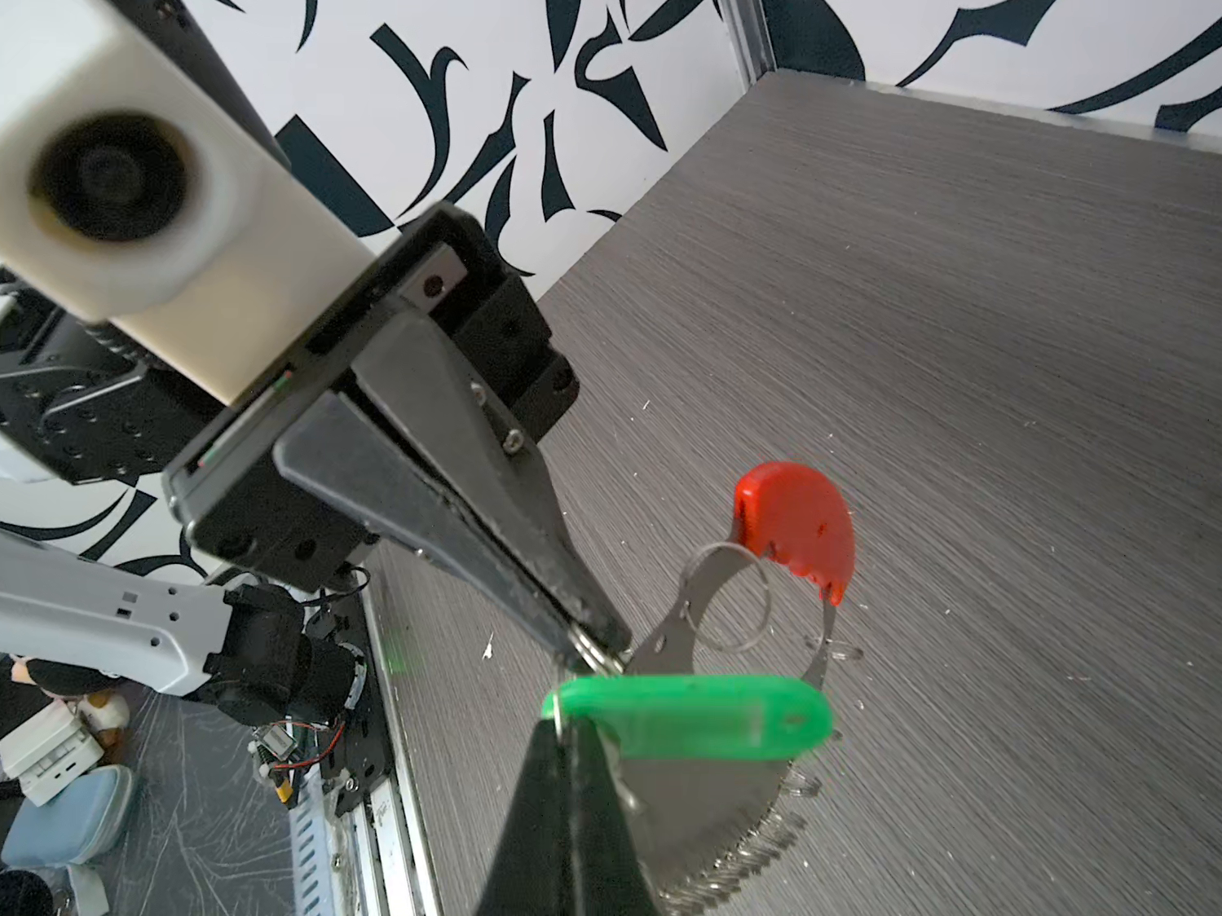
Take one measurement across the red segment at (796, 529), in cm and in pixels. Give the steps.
Real span ≈ 2.5 cm
Opposite edges: (775, 563), (828, 481)
Span in pixels = √((828 − 775)² + (563 − 481)²) = 98 px
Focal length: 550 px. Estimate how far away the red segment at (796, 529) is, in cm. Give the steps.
Depth = focal length × real span / span in pixels = 550 × 2.5 / 98 = 14.0 cm
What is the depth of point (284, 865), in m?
0.46
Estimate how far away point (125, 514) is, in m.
0.67
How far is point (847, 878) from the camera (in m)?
0.28
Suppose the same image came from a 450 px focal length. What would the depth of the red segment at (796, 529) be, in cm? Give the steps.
Depth = focal length × real span / span in pixels = 450 × 2.5 / 98 = 11.5 cm
